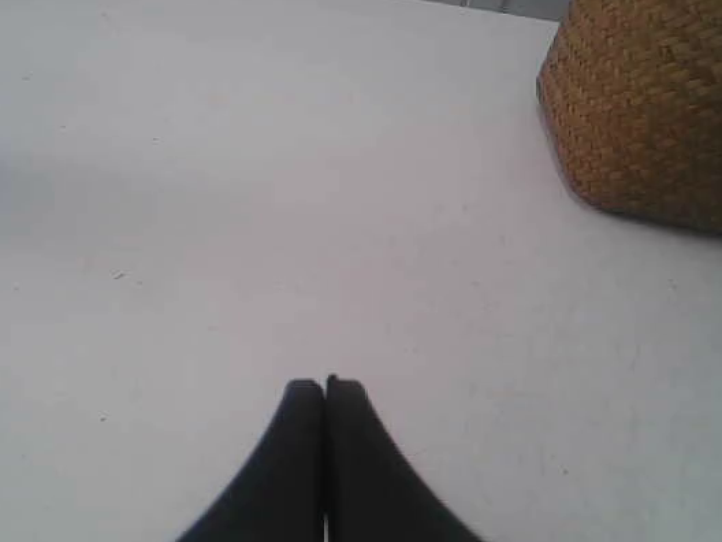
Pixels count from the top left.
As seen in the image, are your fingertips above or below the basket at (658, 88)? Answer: below
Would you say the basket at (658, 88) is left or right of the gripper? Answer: right
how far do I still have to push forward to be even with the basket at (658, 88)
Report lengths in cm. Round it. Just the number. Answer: 29
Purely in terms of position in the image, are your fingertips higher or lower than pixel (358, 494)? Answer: higher
